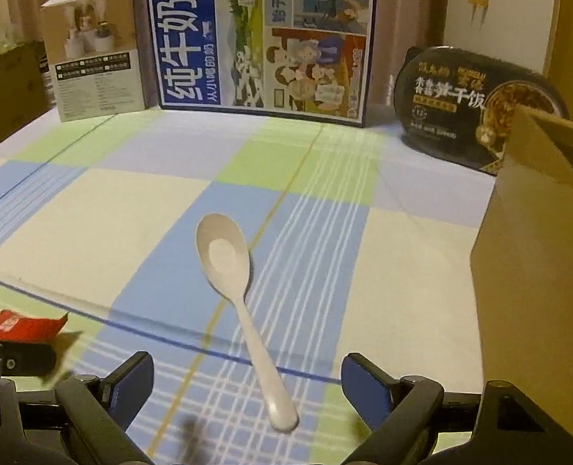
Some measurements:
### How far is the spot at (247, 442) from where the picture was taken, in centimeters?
About 17.0 centimeters.

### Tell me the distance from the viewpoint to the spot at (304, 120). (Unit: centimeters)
About 47.8 centimeters.

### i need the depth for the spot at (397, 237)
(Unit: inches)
About 11.9 inches.

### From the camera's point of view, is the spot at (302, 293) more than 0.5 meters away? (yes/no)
No.

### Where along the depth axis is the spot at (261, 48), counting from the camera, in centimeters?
About 43.1 centimeters.

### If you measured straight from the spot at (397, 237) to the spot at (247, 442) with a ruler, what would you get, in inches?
About 7.7 inches.

